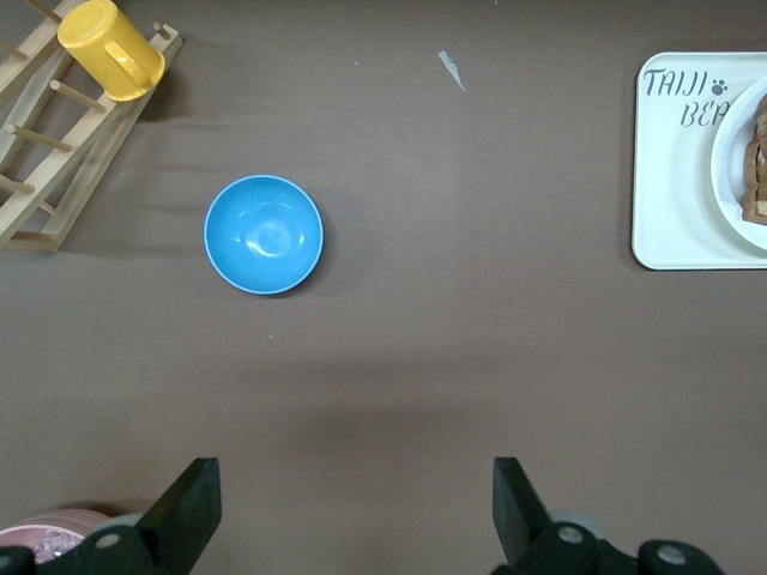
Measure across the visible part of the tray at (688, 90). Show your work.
True size ~ 26.6 cm
Edge pixels: (699, 53), (699, 268)
Size in pixels = 268 - 53 = 215 px
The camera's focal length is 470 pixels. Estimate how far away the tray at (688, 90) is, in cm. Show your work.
Depth = focal length * true size / size in pixels = 470 * 26.6 / 215 = 58.1 cm
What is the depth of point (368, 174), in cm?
57.2
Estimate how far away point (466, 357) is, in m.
0.593
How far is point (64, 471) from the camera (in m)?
0.593
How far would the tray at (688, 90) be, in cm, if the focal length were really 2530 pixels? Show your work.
Depth = focal length * true size / size in pixels = 2530 * 26.6 / 215 = 313.0 cm
